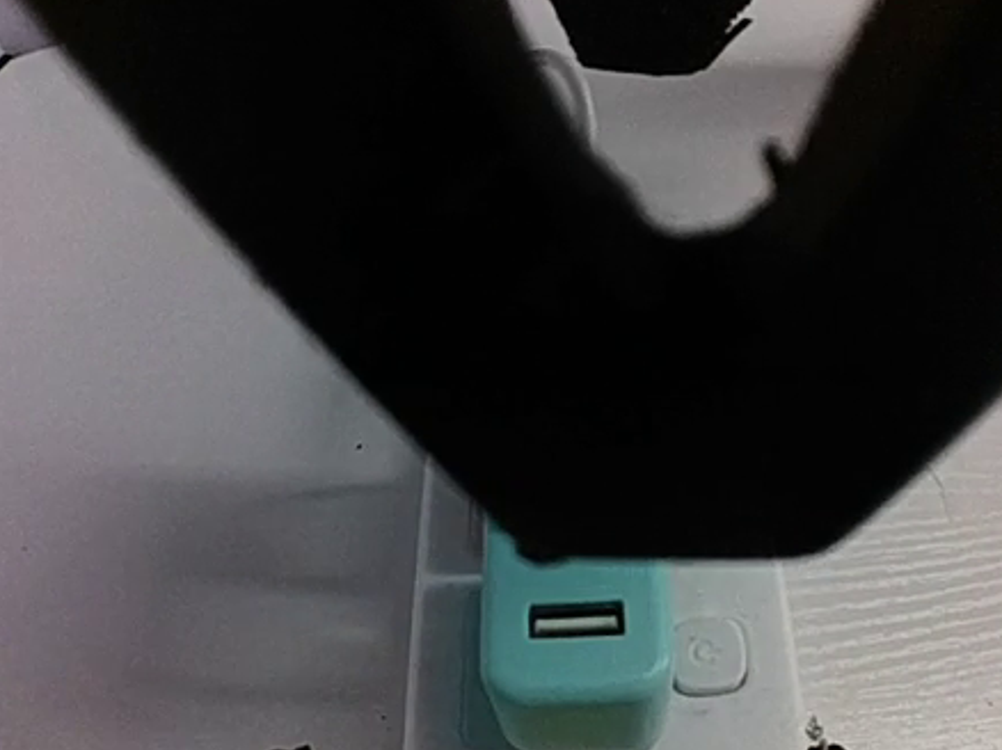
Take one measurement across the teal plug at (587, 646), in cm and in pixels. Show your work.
True size ≈ 2.5 cm
Opposite edges: (479, 641), (671, 650)
Size in pixels = √((671 − 479)² + (650 − 641)²) = 192 px
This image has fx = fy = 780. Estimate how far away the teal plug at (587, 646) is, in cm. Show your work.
Distance = focal length × true size / size in pixels = 780 × 2.5 / 192 = 10.2 cm
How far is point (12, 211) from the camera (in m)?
0.33
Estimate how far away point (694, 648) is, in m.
0.14
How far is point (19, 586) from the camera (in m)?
0.20
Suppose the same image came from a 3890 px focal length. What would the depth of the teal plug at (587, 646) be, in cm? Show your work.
Distance = focal length × true size / size in pixels = 3890 × 2.5 / 192 = 50.7 cm
